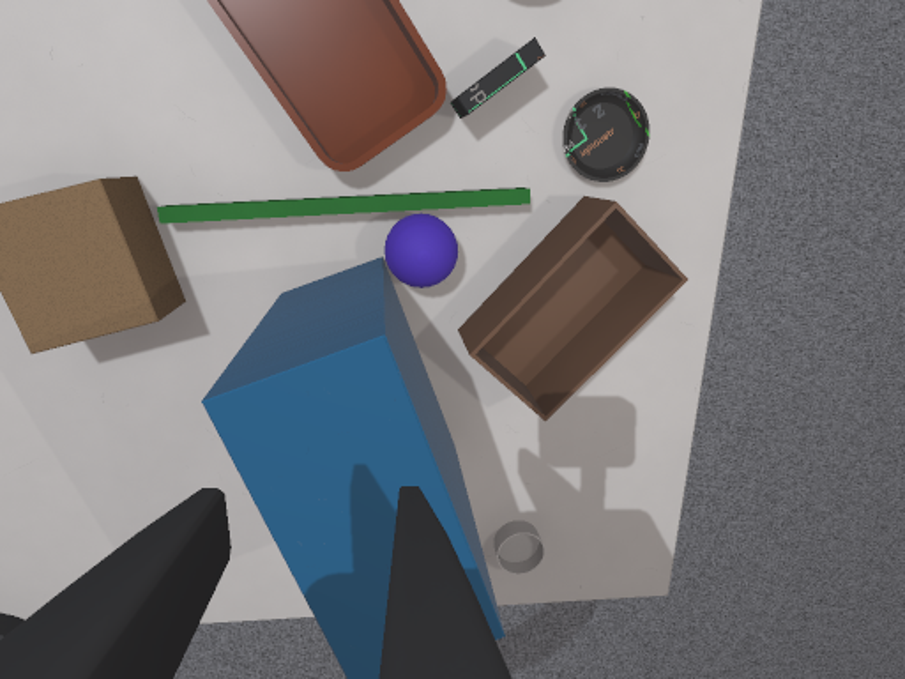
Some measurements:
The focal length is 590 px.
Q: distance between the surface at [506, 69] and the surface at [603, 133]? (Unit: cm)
7.9
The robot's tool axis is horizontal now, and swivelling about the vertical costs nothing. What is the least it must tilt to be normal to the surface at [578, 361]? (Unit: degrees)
0
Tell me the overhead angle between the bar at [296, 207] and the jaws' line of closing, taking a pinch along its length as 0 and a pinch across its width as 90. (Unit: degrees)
3
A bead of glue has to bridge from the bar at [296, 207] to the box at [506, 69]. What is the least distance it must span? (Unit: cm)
4.1
